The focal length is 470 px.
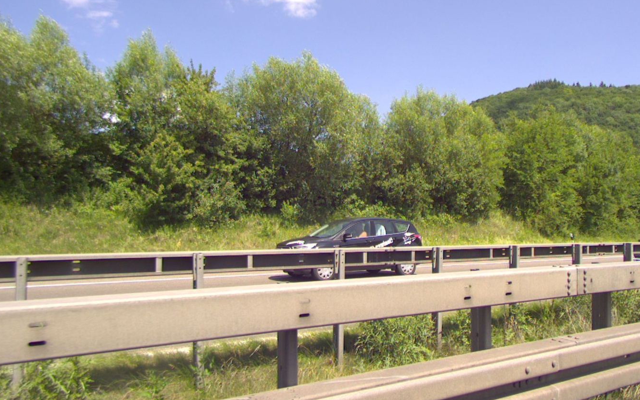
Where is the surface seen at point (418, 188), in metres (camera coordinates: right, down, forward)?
(7.08, -0.81, 33.70)

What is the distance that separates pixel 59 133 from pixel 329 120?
567 inches

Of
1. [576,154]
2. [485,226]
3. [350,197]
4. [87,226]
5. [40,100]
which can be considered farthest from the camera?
[576,154]

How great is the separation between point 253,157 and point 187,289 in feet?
57.2

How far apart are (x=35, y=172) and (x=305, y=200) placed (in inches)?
545

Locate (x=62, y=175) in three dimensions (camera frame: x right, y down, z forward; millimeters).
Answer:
(-13150, -1197, 24395)

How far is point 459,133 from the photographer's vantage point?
3578 cm

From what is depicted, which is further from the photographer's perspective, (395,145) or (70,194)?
(395,145)

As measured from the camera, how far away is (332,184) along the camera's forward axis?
3083 centimetres

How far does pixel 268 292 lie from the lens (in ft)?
32.3

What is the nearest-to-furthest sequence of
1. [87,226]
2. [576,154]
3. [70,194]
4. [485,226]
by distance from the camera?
1. [87,226]
2. [70,194]
3. [485,226]
4. [576,154]

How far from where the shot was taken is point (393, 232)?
13565 mm

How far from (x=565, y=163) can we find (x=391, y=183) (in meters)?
19.8

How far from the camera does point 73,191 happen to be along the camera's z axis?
23.4 m

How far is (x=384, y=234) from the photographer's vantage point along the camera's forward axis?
519 inches

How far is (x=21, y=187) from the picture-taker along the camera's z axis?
73.2 feet

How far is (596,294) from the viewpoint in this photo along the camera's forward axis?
11.3 feet

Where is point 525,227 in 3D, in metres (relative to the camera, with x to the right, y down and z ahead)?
(15.30, 2.01, 34.71)

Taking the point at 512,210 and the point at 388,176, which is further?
the point at 512,210

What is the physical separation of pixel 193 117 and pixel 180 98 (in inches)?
45.9

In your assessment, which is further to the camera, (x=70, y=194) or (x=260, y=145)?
(x=260, y=145)

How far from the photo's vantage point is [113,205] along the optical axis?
2334 centimetres

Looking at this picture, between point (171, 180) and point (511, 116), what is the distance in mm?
34567
